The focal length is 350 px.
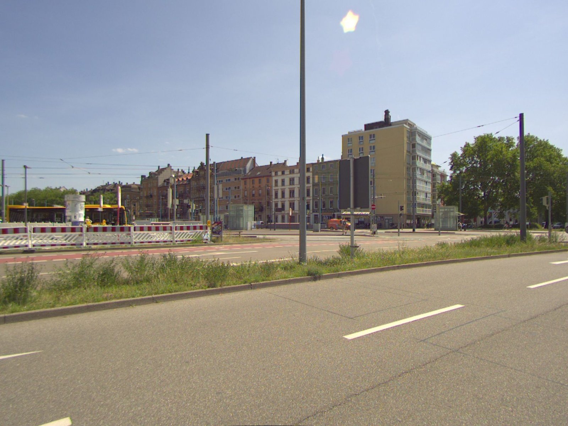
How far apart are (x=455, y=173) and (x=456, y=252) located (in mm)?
76094

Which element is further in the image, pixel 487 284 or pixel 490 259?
pixel 490 259

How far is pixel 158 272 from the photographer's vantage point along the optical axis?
7913 millimetres

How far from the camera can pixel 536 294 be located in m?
7.01

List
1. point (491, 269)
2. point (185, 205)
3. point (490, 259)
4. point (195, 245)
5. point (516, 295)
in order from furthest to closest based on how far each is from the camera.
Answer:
point (185, 205), point (195, 245), point (490, 259), point (491, 269), point (516, 295)

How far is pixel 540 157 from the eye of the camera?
79.1 meters

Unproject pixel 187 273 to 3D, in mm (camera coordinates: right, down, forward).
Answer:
(-2273, 1368, 8100)

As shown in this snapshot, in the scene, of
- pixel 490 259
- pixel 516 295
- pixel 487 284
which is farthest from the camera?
pixel 490 259

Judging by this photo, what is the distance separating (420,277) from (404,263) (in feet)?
6.52

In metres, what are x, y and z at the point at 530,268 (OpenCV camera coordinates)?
(7.09, 1.56, 10.39)

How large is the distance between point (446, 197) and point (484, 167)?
9183 mm

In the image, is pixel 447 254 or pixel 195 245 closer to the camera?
pixel 447 254

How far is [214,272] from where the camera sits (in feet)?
22.7

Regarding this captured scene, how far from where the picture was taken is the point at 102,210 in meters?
38.3

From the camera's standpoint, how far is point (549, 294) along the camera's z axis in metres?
7.04

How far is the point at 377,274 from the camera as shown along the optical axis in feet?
28.6

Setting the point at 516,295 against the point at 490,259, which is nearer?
the point at 516,295

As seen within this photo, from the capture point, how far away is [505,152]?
237ft

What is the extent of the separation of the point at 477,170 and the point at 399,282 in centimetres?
8041

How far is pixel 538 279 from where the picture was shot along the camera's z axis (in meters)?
8.64

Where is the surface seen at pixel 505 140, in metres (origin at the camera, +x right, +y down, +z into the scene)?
(50.41, -15.89, 81.99)

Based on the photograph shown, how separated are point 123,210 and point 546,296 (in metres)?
37.0

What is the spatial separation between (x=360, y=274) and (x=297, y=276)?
5.79 ft
